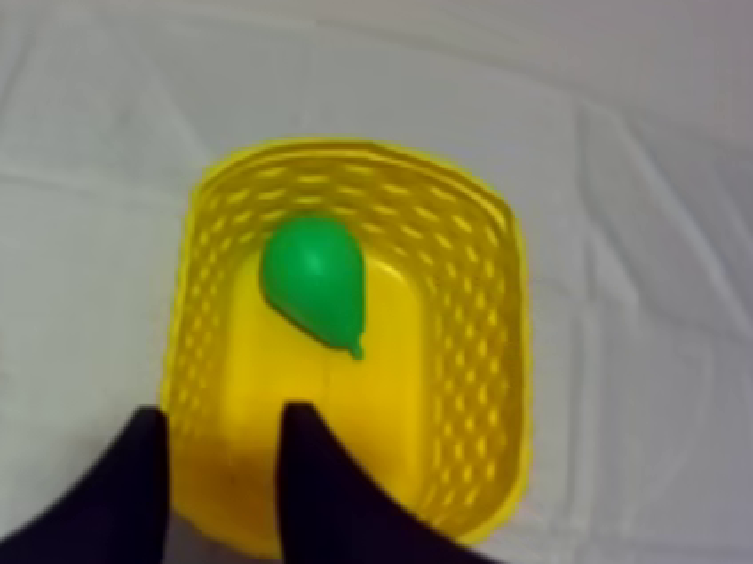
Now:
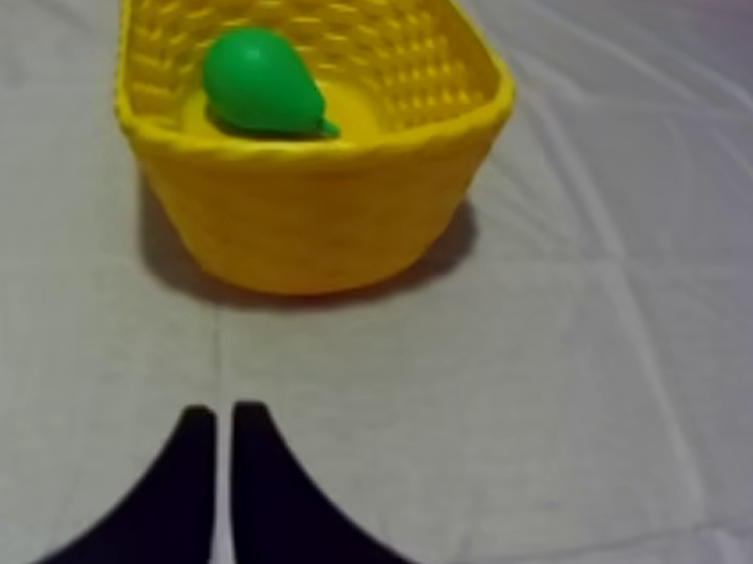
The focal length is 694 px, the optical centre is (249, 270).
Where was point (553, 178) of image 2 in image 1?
[564, 431]
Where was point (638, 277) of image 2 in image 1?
[588, 558]
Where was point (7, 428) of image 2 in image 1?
out of view
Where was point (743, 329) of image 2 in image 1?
out of view
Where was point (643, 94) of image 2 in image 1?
[702, 317]
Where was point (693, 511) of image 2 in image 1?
out of view
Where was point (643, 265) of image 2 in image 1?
[599, 545]
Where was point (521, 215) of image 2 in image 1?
hidden
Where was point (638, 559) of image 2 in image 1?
out of view
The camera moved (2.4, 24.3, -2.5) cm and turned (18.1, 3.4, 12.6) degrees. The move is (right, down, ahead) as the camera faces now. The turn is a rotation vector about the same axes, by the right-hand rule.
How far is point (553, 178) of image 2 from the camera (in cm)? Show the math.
Same point in image 1: (564, 431)
Lens distortion: too large to triangulate
Estimated depth ≈ 40.1 cm
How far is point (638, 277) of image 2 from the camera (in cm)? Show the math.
Same point in image 1: (588, 558)
Lens distortion: too large to triangulate
Estimated depth ≈ 34.7 cm
